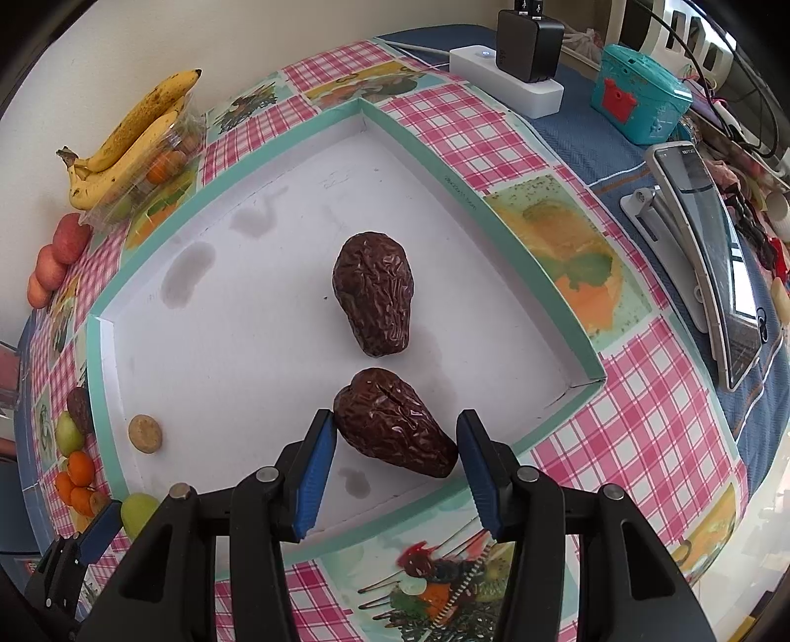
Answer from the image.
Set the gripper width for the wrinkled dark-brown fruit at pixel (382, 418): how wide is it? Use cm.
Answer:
3 centimeters
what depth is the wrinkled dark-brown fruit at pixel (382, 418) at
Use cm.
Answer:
10 centimeters
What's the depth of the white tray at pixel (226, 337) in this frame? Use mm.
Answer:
163 millimeters
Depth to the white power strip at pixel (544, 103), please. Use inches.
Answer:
7 inches
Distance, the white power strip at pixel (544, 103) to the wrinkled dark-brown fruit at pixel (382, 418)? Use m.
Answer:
0.27 meters
